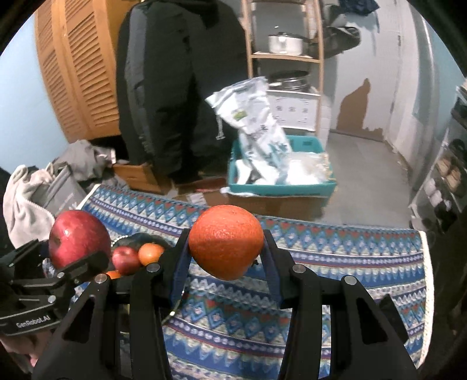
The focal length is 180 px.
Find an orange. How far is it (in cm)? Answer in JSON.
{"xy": [226, 238], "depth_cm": 8.9}
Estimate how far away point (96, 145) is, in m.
0.91
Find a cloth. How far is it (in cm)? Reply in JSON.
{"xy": [224, 316], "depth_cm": 26.5}
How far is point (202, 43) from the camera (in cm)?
44.6
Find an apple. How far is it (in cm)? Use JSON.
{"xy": [78, 235], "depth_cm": 10.5}
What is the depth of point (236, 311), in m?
0.27
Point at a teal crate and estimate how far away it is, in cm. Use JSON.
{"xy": [299, 143], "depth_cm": 67.6}
